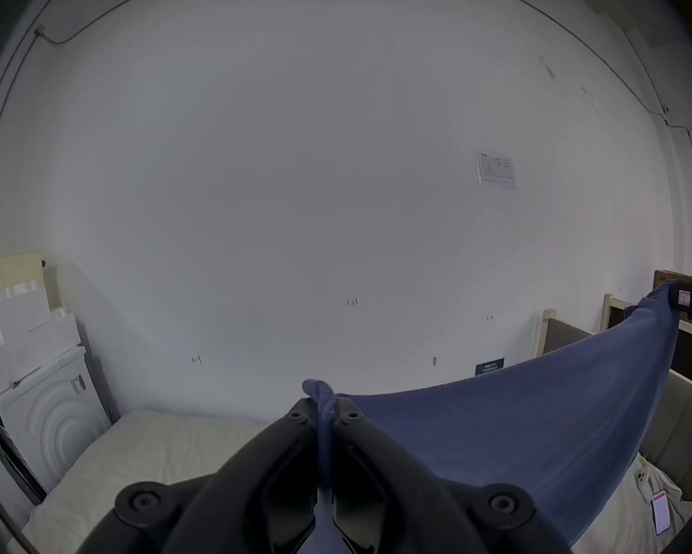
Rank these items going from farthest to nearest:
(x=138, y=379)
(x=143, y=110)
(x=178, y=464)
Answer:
(x=138, y=379) → (x=143, y=110) → (x=178, y=464)

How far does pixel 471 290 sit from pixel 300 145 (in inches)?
33.74

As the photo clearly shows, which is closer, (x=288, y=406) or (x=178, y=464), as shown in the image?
(x=178, y=464)

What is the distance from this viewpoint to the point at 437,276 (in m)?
0.925

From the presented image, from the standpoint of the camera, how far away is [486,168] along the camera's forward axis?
2.938 ft

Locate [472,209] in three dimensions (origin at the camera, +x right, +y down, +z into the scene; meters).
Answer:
(0.507, -0.271, 0.909)

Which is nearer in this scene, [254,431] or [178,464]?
[178,464]

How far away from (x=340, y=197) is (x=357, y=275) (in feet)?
0.921

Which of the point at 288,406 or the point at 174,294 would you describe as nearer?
the point at 174,294

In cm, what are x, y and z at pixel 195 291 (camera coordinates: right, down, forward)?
(-56.0, 4.9, 82.9)

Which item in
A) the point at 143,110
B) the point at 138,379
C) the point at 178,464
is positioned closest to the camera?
the point at 178,464

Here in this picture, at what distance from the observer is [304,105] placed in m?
0.790

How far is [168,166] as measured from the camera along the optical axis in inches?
29.62

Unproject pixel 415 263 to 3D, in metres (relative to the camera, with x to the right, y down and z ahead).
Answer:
(0.256, -0.053, 0.908)

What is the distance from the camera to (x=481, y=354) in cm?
99.6

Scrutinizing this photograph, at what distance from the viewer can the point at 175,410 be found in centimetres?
86.7

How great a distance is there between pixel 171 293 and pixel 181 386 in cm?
41.8

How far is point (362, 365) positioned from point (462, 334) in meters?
0.441

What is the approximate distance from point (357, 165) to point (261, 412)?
1038 millimetres

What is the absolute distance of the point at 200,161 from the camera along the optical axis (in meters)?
0.770

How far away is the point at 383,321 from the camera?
36.25 inches

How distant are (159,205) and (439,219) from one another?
1072 millimetres

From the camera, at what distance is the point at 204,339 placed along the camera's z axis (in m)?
0.853
